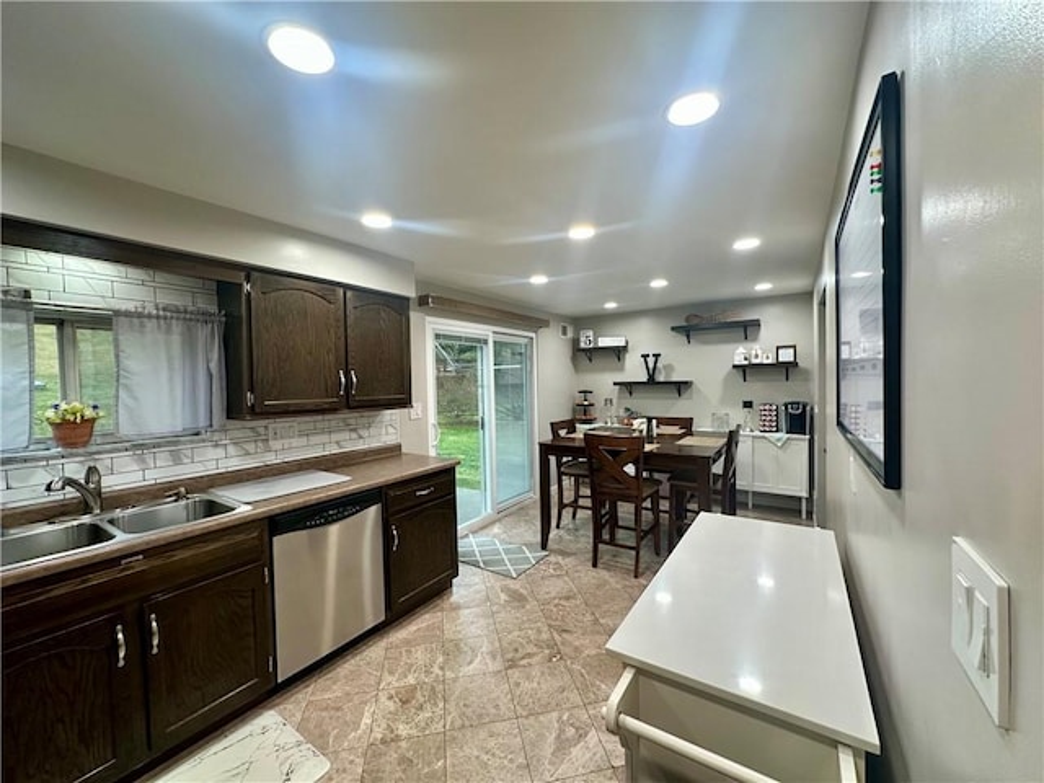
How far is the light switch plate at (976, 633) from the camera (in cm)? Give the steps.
Opposite edges: (953, 537), (1005, 730)
Actual span ≈ 20.4 cm
Span in the image = √((1005 − 953)² + (730 − 537)²) = 200 px
Focal length ≈ 430 px
Distance from the camera = focal length × actual span / span in the image = 430 × 20.4 / 200 = 43.9 cm
